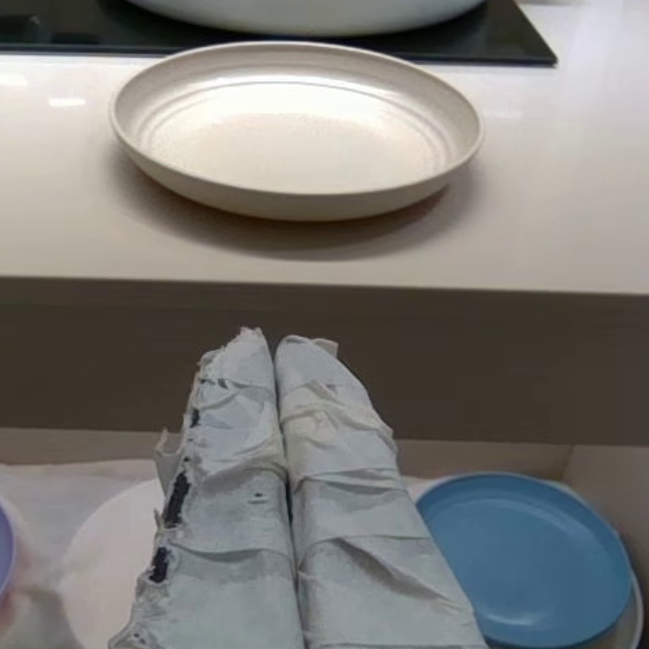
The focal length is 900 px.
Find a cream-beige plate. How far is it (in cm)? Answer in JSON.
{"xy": [290, 130], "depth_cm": 52.8}
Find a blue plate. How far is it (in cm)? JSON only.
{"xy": [530, 547], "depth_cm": 83.1}
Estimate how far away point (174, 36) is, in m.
0.639
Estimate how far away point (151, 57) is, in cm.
61.6
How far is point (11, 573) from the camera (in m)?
0.800
